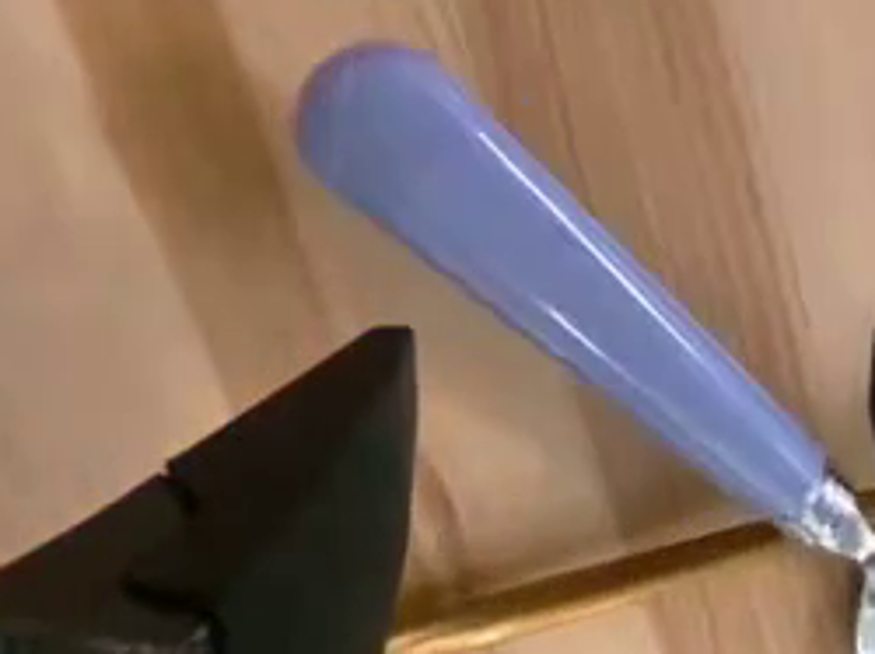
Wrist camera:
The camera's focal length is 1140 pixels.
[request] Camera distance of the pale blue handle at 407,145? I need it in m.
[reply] about 0.129m
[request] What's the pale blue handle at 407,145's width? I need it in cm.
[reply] about 1.6cm
